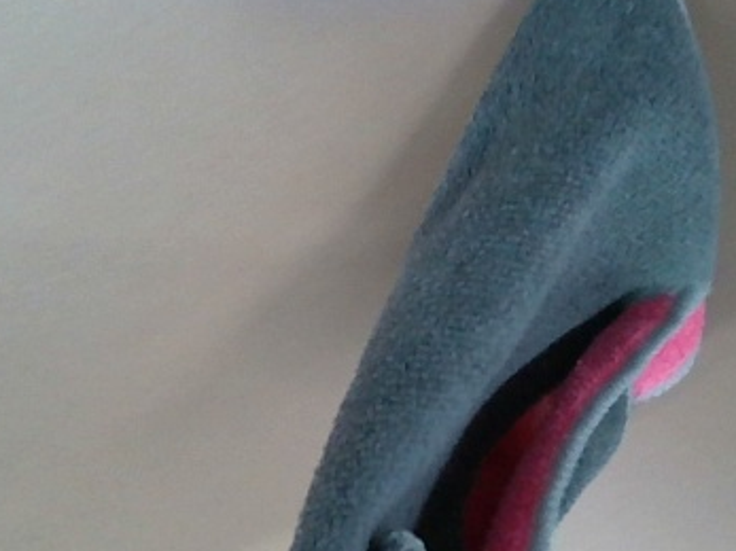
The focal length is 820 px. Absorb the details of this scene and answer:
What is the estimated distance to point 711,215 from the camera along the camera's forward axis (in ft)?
0.76

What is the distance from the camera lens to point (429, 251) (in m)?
0.20

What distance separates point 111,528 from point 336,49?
0.19 meters

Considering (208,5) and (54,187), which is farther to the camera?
(54,187)

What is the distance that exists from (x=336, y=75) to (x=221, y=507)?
0.524 ft

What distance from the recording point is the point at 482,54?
0.22 metres

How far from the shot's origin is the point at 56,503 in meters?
0.29

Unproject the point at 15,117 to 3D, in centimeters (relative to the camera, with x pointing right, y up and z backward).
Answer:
(-9.2, 4.1, -23.2)

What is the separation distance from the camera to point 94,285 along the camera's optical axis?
0.835 feet

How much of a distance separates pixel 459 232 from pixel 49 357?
14.5cm

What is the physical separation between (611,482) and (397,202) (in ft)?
0.44

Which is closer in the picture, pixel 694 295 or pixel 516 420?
pixel 516 420

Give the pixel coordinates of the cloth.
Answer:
(512, 384)

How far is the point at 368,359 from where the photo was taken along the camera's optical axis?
18.0cm

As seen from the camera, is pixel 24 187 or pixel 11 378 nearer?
pixel 24 187

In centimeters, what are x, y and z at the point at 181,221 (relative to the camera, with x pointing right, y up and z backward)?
(-5.3, 1.5, -24.4)

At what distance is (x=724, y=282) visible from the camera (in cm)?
25.0

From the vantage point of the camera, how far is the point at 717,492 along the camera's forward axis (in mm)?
290
